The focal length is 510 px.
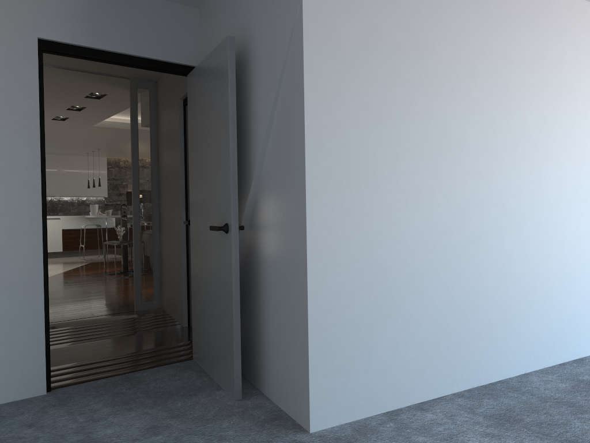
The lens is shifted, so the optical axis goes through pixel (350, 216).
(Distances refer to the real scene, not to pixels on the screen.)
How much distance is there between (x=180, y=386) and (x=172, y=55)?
7.18 feet

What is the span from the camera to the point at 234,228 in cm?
283

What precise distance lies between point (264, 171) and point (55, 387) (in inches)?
73.5

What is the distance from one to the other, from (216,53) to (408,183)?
1.38 m

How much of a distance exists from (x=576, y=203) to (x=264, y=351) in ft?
7.59

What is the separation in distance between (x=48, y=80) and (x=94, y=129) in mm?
3456

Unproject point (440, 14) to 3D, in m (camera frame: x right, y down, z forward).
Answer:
(0.50, -1.13, 2.84)

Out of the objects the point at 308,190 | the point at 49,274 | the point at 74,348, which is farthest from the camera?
the point at 49,274

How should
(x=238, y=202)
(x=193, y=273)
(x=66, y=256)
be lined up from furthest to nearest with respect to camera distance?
(x=66, y=256) → (x=193, y=273) → (x=238, y=202)

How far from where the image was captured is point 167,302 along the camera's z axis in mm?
5312

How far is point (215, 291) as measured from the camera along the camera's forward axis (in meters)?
3.11

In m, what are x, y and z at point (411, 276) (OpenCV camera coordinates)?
(0.33, 0.32, 2.73)

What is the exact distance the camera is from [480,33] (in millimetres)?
3010

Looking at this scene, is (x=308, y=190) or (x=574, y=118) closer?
(x=308, y=190)

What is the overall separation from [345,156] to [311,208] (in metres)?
0.32

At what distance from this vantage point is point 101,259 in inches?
454

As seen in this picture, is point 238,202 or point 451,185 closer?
point 451,185

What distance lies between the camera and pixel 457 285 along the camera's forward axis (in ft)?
9.57

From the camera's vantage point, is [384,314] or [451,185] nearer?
[384,314]

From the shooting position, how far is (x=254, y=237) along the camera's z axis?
3010 mm

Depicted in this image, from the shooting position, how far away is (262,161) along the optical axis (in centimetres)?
286

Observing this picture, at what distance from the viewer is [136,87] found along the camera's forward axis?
215 inches

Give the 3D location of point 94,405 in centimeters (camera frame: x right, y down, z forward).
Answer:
(-142, 104, 280)
